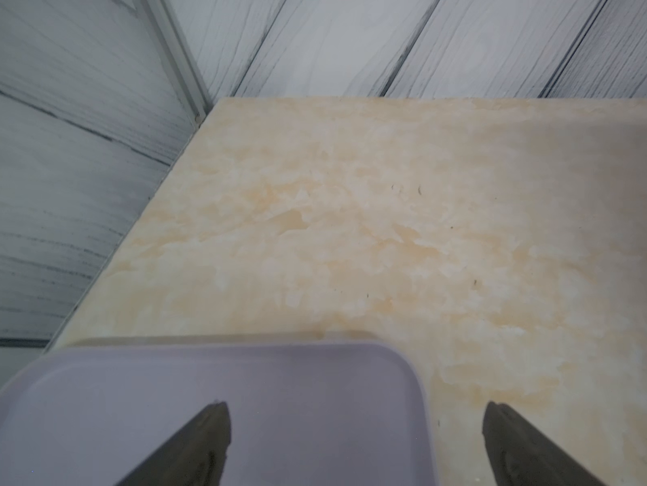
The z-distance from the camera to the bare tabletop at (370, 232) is 24.1 cm.
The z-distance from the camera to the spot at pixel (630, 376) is 15.3 cm.
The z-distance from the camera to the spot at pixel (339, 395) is 16.5 cm.
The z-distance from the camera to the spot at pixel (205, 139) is 36.2 cm.
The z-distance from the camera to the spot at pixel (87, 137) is 29.7 cm.
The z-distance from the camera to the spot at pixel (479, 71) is 33.5 cm.
